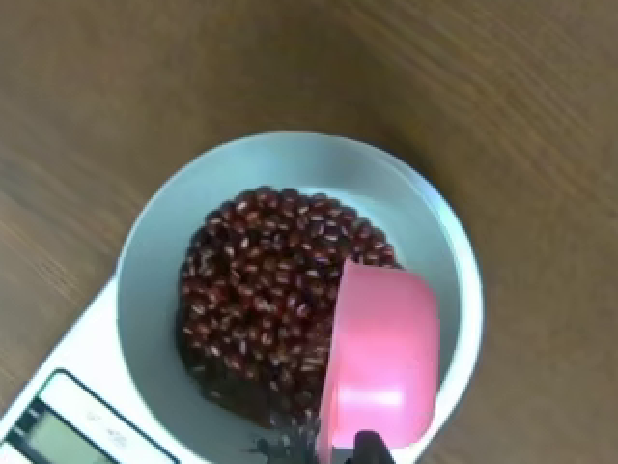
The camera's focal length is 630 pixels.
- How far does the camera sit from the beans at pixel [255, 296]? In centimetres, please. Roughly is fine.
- Around 25 centimetres.
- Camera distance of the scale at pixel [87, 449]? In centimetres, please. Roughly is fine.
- Around 27 centimetres.
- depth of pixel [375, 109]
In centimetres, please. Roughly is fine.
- Around 31 centimetres.
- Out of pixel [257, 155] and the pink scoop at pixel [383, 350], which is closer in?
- The pink scoop at pixel [383, 350].
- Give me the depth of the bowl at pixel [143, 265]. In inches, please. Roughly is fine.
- Around 9 inches.
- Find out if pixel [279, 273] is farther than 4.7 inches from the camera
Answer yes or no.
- Yes.
